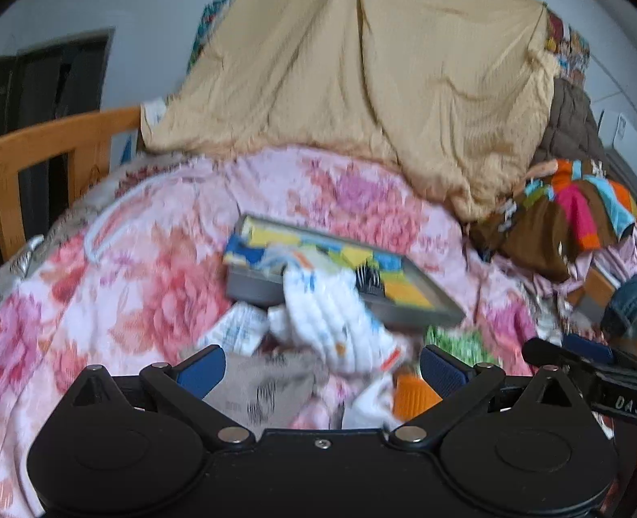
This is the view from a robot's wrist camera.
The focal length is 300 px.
> Distance of the grey cloth at pixel <264, 390> from the lens, in inches?
9.0
> Can you see whether the surface at <219, 200> or the pink floral quilt at pixel <149, 287> is farther from the camera?
surface at <219, 200>
> What's the depth to the grey tray at pixel <255, 288>, in inches?
13.5
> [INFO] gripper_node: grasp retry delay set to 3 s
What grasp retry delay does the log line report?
The log line reports a grasp retry delay of 3 s.
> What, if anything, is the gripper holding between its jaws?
The gripper doesn't appear to be holding anything.
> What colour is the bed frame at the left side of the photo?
It is a light orange-brown wood colour.
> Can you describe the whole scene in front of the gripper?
A bed with a pink floral cover is cluttered with small items, including a grey tray with a yellow and blue interior and some crumpled white cloth. A large pale yellow cloth is draped behind it, with colourful fabric at the right. A black gripper with blue pads fills the bottom of the view.
